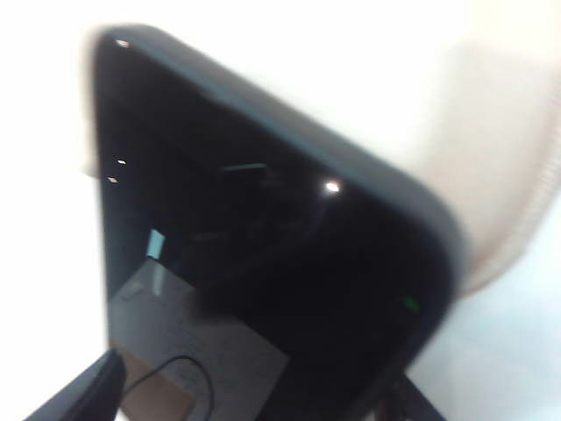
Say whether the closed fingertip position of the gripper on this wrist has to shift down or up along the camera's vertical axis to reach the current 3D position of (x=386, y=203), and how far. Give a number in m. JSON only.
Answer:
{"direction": "up", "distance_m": 0.039}

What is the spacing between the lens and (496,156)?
110 millimetres

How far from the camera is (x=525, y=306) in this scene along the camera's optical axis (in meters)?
0.108

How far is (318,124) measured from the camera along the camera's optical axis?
0.134 m

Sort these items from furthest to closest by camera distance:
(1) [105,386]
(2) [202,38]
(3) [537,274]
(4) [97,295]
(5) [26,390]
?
1. (5) [26,390]
2. (4) [97,295]
3. (2) [202,38]
4. (3) [537,274]
5. (1) [105,386]

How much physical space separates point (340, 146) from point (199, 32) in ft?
0.260

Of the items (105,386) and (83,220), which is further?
(83,220)

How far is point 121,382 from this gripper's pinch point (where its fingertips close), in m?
0.030

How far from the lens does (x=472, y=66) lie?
4.39 inches

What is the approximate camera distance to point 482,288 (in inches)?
4.49

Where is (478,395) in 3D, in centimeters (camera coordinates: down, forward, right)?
(5.4, 11.6, 5.6)

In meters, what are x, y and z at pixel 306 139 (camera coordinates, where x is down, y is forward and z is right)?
(-0.024, 0.134, 0.007)

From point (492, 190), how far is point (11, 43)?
1.030 ft

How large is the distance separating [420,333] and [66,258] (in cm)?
21.3

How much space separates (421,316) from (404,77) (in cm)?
7.2

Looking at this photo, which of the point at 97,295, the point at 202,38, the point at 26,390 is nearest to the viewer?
the point at 202,38

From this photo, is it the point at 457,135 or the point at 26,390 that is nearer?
the point at 457,135

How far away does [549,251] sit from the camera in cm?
10.5

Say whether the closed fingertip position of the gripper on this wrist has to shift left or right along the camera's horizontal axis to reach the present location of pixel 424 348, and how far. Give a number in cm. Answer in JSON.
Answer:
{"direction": "right", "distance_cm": 5.2}

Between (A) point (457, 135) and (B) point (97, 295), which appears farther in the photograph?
(B) point (97, 295)

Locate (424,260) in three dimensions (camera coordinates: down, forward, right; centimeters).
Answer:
(1.5, 12.0, 4.2)

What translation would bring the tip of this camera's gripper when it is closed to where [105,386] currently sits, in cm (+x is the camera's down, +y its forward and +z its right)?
(0.1, -1.0, -3.0)

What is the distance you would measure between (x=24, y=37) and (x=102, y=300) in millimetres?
183

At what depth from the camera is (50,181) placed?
0.251 meters

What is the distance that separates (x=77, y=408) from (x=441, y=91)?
117 millimetres

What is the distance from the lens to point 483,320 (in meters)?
0.114

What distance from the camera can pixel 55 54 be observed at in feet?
0.788
